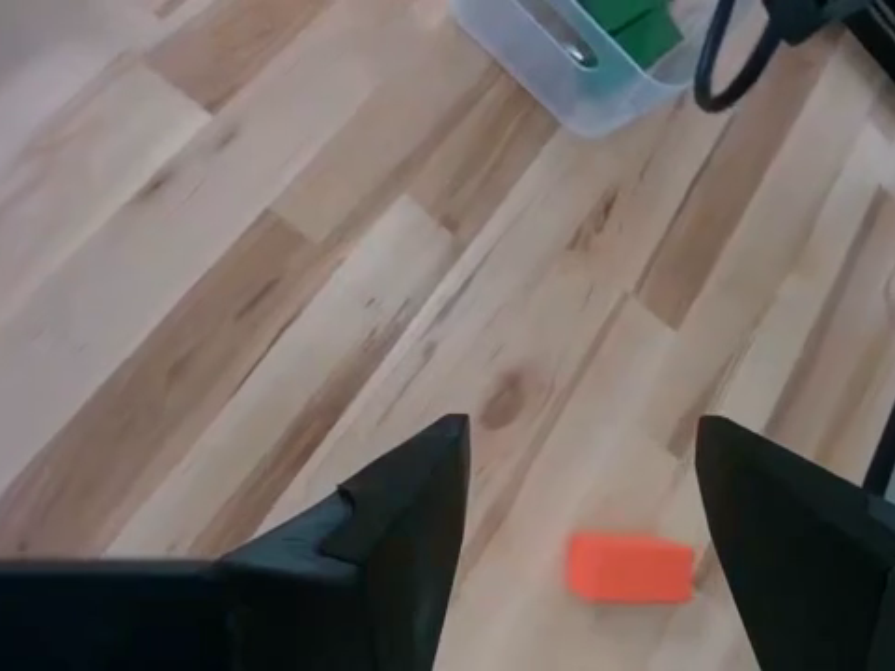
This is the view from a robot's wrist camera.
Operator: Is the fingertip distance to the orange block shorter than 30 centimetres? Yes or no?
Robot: Yes.
